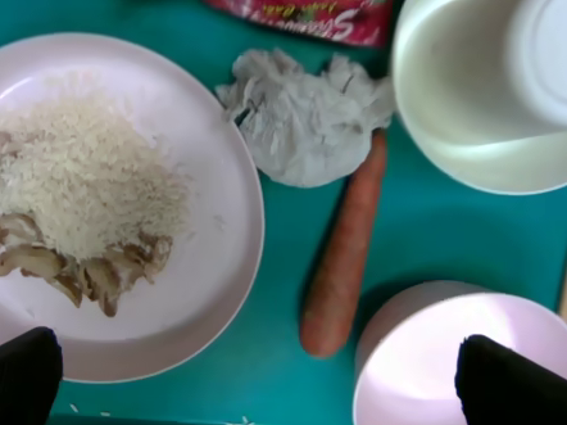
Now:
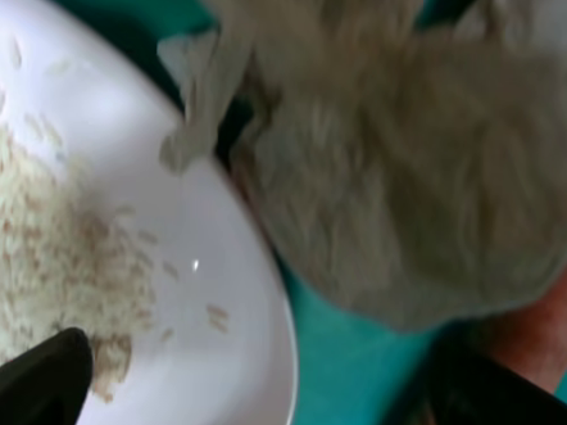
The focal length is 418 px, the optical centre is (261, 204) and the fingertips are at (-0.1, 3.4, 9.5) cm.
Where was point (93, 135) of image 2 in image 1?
[178, 127]
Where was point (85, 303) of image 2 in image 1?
[155, 211]
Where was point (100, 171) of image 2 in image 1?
[174, 144]
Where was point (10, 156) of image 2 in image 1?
[131, 136]
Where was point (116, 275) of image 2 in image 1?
[172, 197]
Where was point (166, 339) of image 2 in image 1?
[190, 238]
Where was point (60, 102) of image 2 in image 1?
[161, 111]
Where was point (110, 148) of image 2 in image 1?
[186, 132]
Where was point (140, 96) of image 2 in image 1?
[203, 106]
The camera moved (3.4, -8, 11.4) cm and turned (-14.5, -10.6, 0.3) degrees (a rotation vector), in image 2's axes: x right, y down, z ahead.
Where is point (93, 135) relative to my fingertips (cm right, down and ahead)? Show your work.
Same point in image 1: (178, 127)
Lens distortion: small
With the camera's turn undone = (178, 127) rotated by (14.5, 10.6, -0.3) degrees = (253, 13)
Shift in x = 253 - 93 = 160 px
Pixels from centre = 253 - 261 = -8 px
Depth = (focal length * move right - pixels from centre * move ahead) / shift = (418 * 3.4 - (-8) * 11.4) / 160 = (1421.2 - (-91.2)) / 160 = 1512.4 / 160 = 9.5 cm
Right of the camera = (x - centre x) * depth / focal length = (93 - 261) * 9.5 / 418 = -3.8 cm
Down from the camera = (y - centre y) * depth / focal length = (135 - 204) * 9.5 / 418 = -1.6 cm
Offset = (right, down, depth) - fingertips = (-3.8, -1.6, 9.5) - (-0.1, 3.4, 9.5) = (-3.7, -5.0, 0.0) cm
Would the fingertips close on that exact spot? no
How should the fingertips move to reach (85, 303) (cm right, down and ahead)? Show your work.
Same point in image 1: (155, 211)
Lens distortion: small
With the camera's turn undone = (155, 211) rotated by (14.5, 10.6, -0.3) degrees = (233, 105)
Shift in y = 105 - 303 = -198 px
Pixels from centre = 105 - 204 = -99 px
Depth = (focal length * move down - pixels from centre * move ahead) / shift = (418 * (-8) - (-99) * 11.4) / (-198) = (-3344 - (-1128.6)) / (-198) = -2215.4 / (-198) = 11.2 cm
Right of the camera = (x - centre x) * depth / focal length = (85 - 261) * 11.2 / 418 = -4.7 cm
Down from the camera = (y - centre y) * depth / focal length = (303 - 204) * 11.2 / 418 = 2.7 cm
Offset = (right, down, depth) - fingertips = (-4.7, 2.7, 11.2) - (-0.1, 3.4, 9.5) = (-4.6, -0.7, 1.7) cm
Would the fingertips close on that exact spot? no
